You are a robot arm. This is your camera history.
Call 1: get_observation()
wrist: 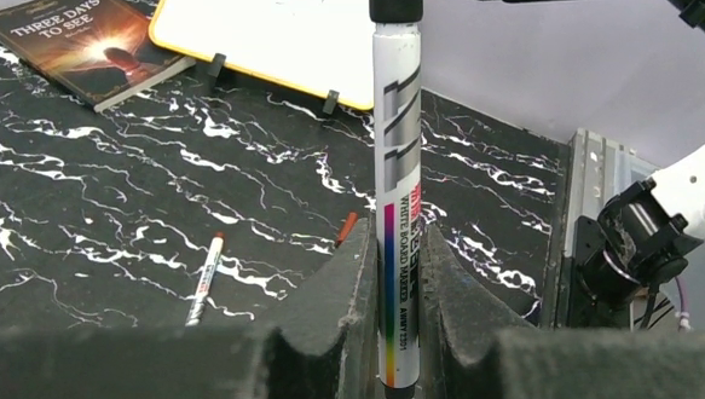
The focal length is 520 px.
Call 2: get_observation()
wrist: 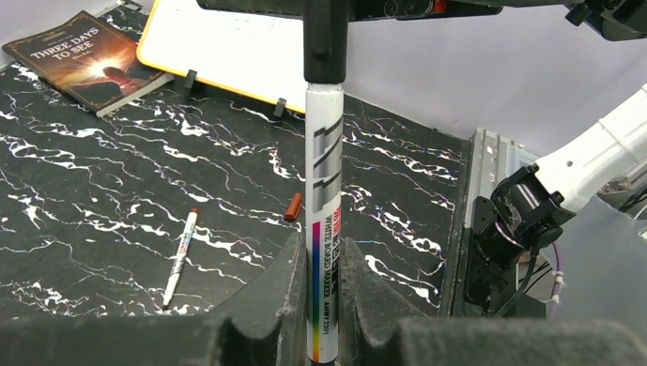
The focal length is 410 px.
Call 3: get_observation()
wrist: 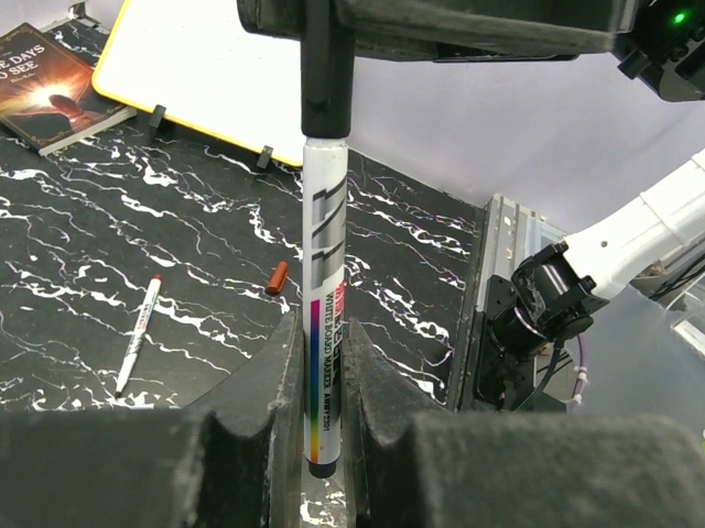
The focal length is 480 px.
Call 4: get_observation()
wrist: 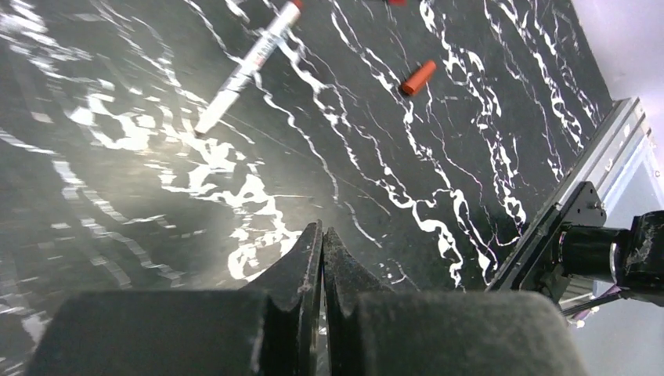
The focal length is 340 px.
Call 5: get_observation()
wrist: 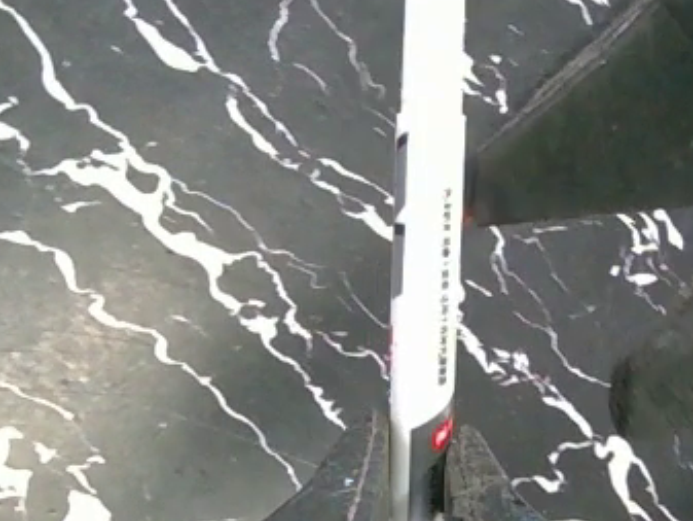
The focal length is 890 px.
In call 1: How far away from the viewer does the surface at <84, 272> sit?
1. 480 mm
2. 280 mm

1

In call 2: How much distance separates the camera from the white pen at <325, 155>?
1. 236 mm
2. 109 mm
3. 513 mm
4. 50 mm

2

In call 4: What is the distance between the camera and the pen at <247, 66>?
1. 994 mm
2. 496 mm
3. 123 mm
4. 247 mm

4

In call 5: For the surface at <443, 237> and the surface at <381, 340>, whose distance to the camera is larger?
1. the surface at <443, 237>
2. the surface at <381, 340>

2

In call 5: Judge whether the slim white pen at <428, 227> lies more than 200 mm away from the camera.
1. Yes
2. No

2

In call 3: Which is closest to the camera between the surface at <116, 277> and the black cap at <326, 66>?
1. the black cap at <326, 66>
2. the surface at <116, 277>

1

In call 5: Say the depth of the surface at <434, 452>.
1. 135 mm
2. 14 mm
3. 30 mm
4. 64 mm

1

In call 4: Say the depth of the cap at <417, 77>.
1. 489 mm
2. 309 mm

2

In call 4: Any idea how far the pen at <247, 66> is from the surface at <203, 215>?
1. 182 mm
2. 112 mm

2

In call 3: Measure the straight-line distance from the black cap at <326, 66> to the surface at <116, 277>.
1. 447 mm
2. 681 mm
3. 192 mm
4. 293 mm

1

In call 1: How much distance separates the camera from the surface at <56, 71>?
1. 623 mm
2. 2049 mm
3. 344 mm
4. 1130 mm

1

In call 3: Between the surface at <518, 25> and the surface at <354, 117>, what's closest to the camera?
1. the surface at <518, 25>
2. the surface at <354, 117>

1

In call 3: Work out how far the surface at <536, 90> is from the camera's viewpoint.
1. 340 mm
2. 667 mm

2

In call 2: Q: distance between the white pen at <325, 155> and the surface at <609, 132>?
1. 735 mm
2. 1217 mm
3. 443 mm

3

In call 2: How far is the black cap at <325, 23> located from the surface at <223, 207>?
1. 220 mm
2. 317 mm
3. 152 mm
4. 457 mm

4

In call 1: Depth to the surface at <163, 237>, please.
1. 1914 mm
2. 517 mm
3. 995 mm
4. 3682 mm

2

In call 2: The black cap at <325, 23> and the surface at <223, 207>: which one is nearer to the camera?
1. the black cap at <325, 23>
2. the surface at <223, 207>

1

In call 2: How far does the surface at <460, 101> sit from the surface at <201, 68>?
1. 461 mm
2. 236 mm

1

